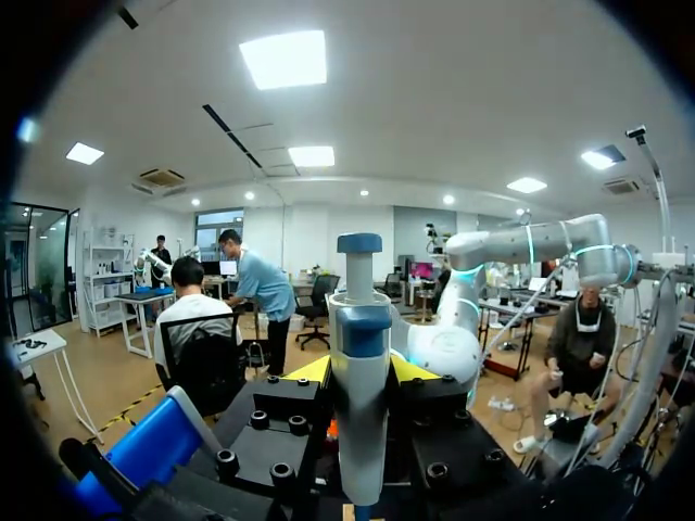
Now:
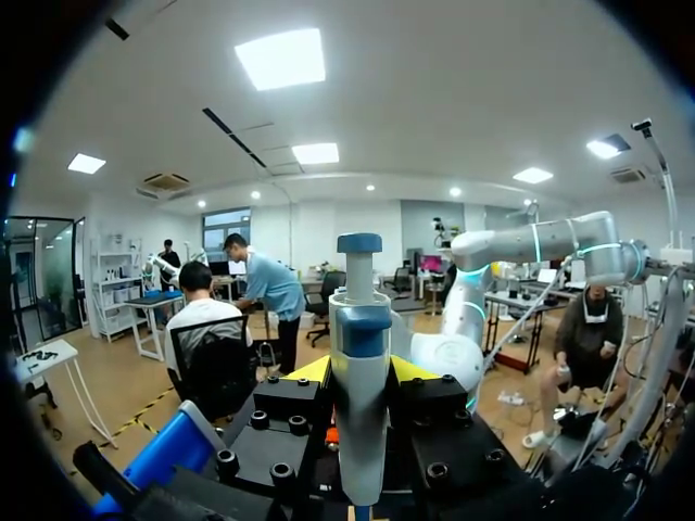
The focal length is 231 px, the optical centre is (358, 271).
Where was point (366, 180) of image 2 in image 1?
[360, 185]
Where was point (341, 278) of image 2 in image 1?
[332, 281]
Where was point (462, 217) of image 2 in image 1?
[454, 224]
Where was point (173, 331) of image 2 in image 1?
[163, 325]
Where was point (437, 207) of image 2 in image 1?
[429, 215]
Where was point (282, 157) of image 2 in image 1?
[278, 159]
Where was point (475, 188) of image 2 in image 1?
[468, 196]
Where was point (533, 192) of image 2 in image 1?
[526, 202]
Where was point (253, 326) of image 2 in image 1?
[243, 326]
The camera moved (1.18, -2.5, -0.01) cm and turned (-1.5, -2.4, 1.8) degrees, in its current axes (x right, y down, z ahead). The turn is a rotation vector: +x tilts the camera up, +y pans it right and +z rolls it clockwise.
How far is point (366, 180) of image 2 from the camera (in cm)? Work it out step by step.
In image 1: (360, 185)
Lens distortion: small
Without the rotation = (360, 185) rotated by (1.5, 2.4, -1.8) degrees = (367, 178)
Parallax in y = 178 − 180 = -2 px, too small to triangulate
Estimated depth ≈ 395.9 cm
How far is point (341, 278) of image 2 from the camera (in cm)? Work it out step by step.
In image 1: (332, 281)
Lens distortion: small
Without the rotation = (332, 281) rotated by (1.5, 2.4, -1.8) degrees = (342, 276)
Parallax in y = 276 − 278 = -2 px, too small to triangulate
Estimated depth ≈ 329.1 cm
